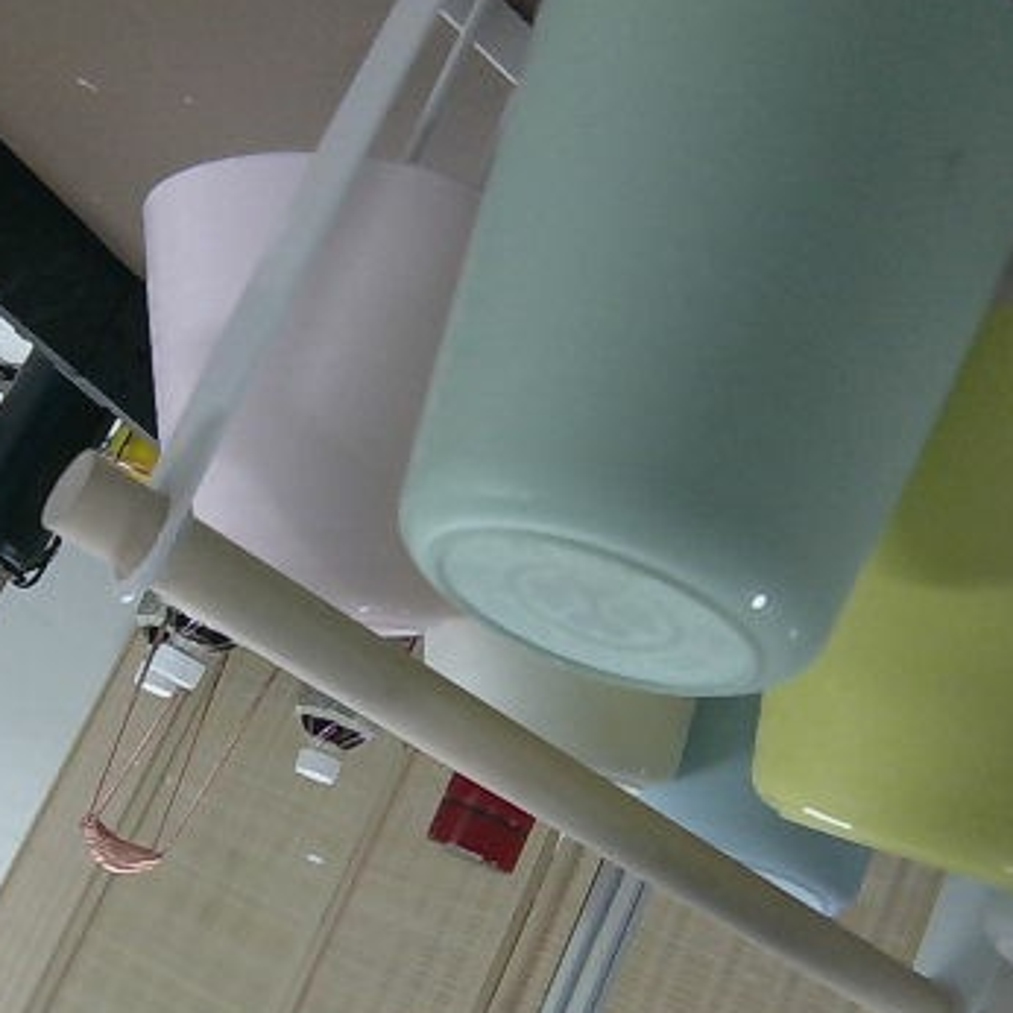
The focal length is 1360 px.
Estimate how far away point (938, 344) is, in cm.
16.6
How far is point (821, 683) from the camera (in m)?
0.216
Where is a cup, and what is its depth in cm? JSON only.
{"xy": [774, 156], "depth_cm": 15.8}
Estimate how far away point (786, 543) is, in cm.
15.4
